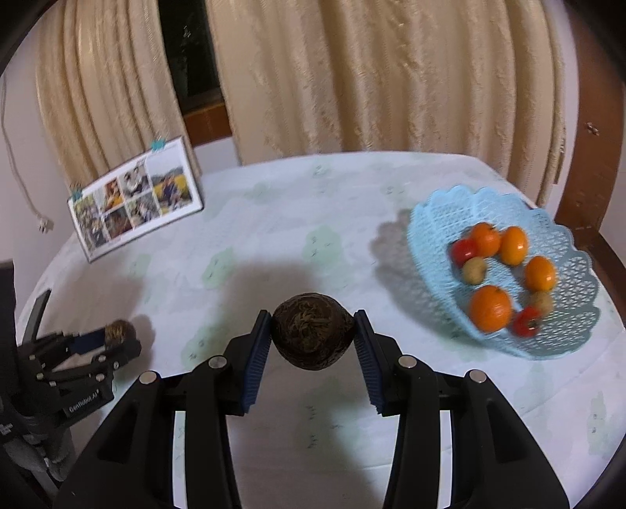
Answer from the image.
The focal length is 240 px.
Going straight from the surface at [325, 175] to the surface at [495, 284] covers 32.0 centimeters.
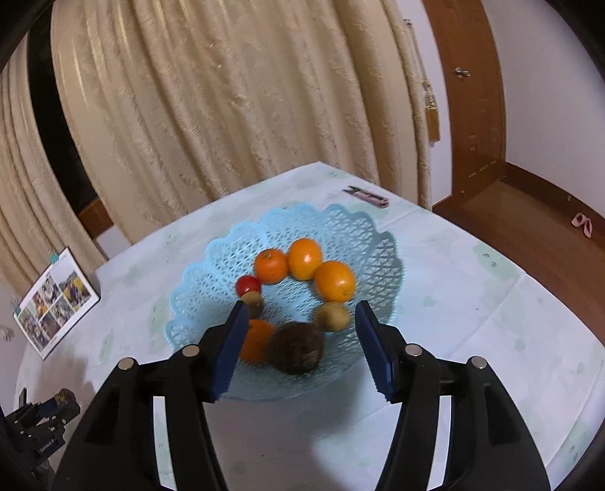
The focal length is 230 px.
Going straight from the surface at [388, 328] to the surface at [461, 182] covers 164.2 centimeters.
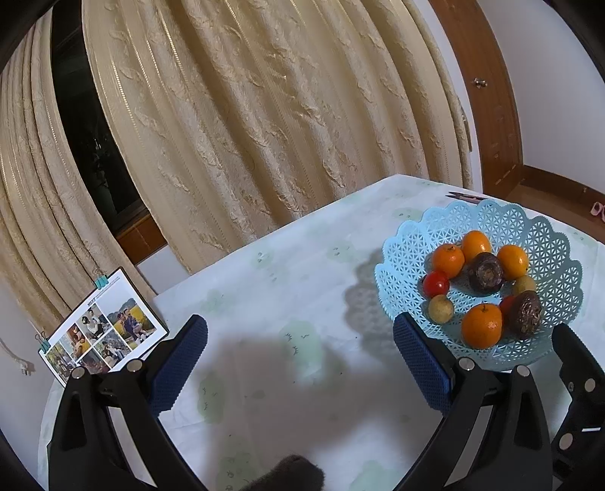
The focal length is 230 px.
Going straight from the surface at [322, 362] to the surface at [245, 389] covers 8.7 centimeters.
